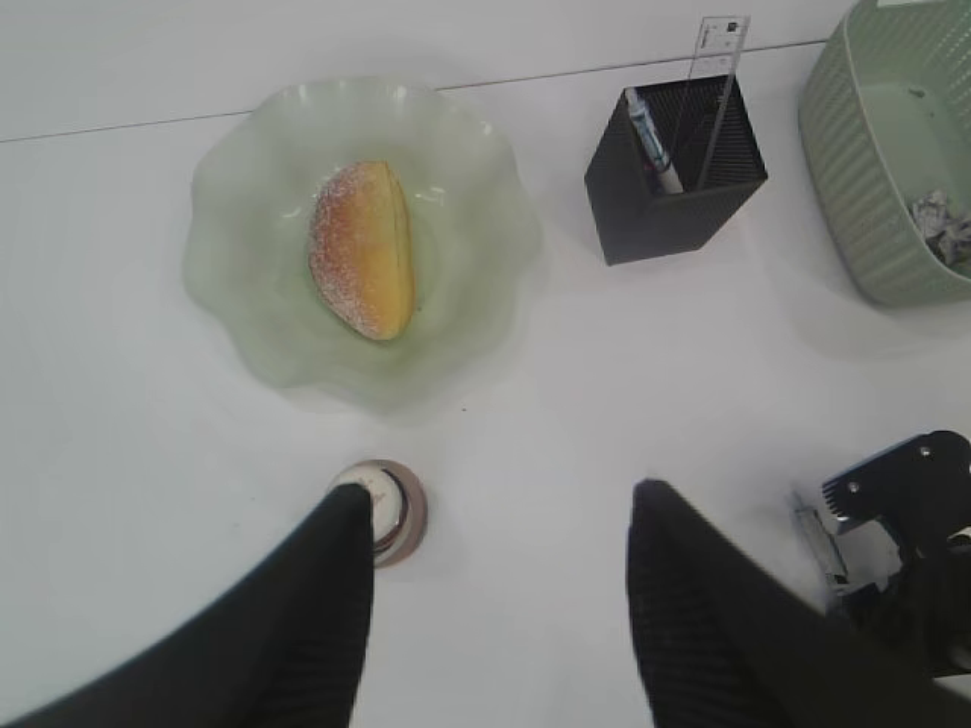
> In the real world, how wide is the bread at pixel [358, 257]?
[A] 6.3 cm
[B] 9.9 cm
[A] 6.3 cm
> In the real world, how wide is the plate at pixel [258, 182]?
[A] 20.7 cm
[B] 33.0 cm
[A] 20.7 cm
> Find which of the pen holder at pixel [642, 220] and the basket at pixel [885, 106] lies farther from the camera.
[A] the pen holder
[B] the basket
[B] the basket
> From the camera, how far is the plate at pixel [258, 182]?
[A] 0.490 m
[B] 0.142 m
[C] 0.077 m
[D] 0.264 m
[A] 0.490 m
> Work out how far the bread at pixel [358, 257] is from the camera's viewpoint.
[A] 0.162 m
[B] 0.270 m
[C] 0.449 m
[C] 0.449 m
